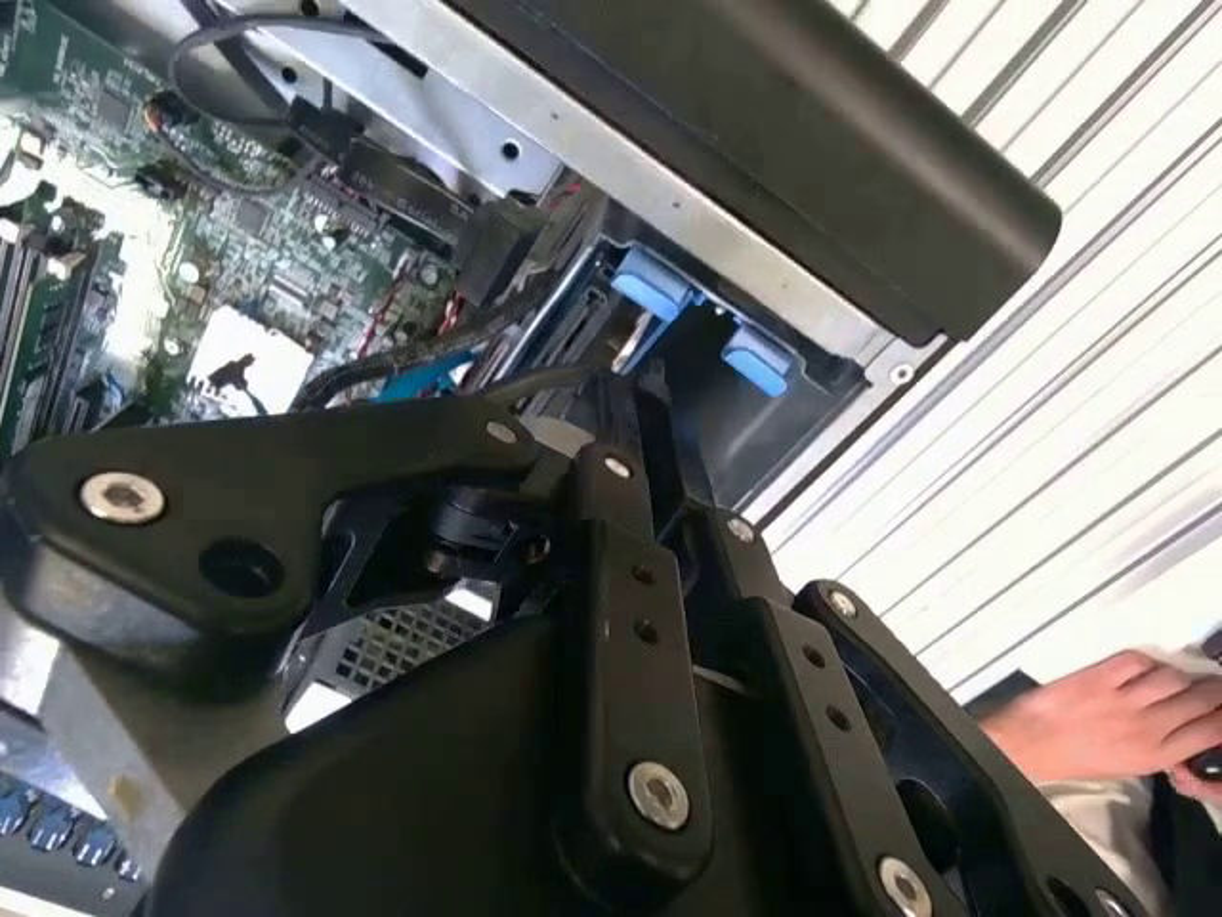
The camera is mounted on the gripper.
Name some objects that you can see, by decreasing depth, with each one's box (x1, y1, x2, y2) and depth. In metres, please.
1. green circuit board: [0, 0, 453, 413], 0.318 m
2. black cable: [145, 99, 317, 197], 0.297 m
3. black cable: [174, 0, 288, 128], 0.284 m

